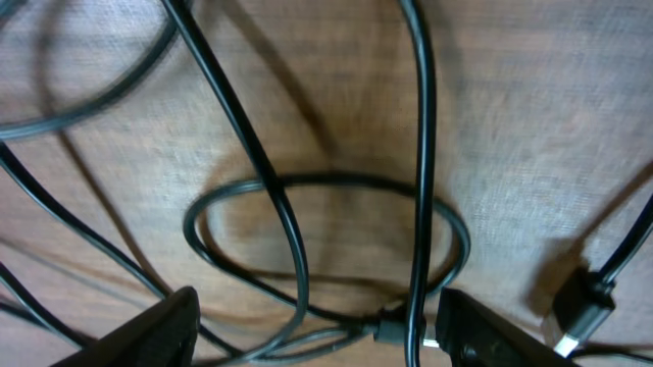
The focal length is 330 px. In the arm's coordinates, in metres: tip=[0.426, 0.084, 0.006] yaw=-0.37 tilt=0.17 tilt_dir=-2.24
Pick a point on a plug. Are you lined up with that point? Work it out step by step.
Plug: at (584, 304)
Going straight down, the gripper lands at: (325, 262)
Error right in the picture ≈ 0.074 m
Error up in the picture ≈ 0.002 m
Picture right, in the arm's axes = (cos(yaw), sin(yaw)) = (cos(-0.37), sin(-0.37)) = (0.932, -0.362)
Picture up, in the arm's axes = (-sin(yaw), cos(yaw)) = (0.362, 0.932)
Move = error right × picture right + error up × picture up = 0.074 × (0.932, -0.362) + 0.002 × (0.362, 0.932) = (0.070, -0.025) m
New position = tip + move = (0.426, 0.084) + (0.070, -0.025) = (0.496, 0.059) m
Length of the move = √(0.070² + (-0.025)²) = 0.074 m
Lined up (within 0.02 m)? 0.074 ≥ 0.02, so no
